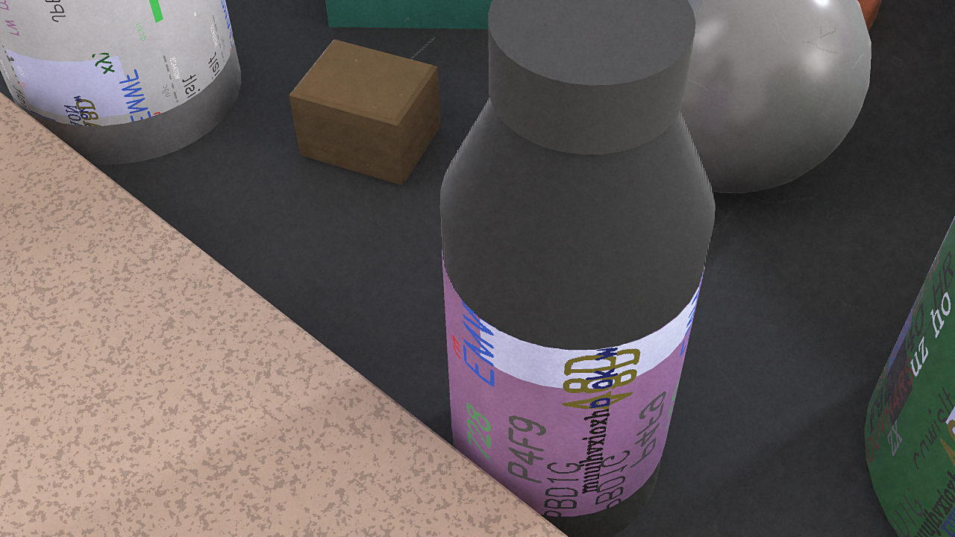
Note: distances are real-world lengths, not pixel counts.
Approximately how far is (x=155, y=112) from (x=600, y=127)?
18.7cm

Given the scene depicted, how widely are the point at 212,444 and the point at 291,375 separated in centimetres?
2.2

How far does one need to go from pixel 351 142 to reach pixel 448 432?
0.299 ft

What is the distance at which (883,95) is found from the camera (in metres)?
0.33

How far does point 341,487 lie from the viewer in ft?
0.71

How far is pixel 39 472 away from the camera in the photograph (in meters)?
0.22

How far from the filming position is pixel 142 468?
22.0 centimetres

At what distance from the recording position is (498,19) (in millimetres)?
159

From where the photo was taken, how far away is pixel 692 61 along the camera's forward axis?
0.857ft

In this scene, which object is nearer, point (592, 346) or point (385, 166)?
point (592, 346)

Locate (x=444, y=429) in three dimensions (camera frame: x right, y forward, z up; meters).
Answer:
(-0.008, 0.257, -0.038)

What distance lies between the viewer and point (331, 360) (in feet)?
0.78

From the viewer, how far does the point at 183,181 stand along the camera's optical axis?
312 mm

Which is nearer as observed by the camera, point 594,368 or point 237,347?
point 594,368

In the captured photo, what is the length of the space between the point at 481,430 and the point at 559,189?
67mm

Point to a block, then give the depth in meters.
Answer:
[366,111], 0.293 meters

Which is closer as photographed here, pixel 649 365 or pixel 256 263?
pixel 649 365

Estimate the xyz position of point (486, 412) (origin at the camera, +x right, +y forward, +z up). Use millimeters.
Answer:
(2, 207, -27)
